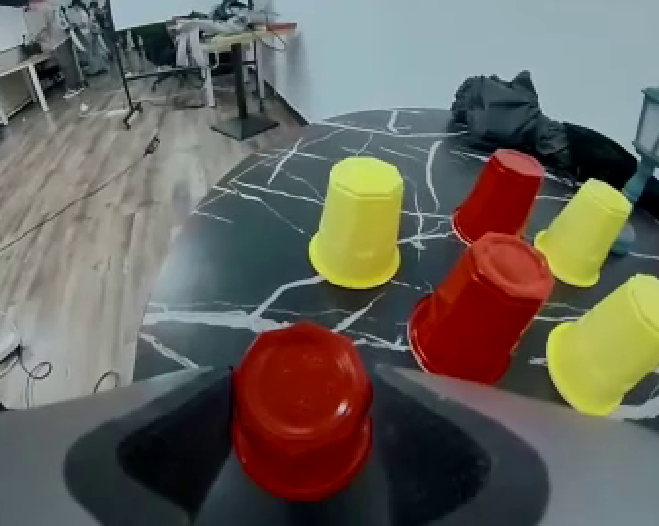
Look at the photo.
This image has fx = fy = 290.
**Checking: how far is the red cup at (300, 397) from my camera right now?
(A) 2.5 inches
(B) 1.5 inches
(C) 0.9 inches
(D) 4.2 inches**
D

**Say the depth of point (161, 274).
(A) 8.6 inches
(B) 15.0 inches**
A

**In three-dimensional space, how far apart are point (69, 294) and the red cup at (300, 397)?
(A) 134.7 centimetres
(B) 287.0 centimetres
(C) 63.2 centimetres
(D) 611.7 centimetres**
A

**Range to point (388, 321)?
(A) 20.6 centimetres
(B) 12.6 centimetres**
A

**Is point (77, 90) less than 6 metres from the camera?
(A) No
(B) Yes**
B

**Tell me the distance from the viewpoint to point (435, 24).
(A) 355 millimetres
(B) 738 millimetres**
B

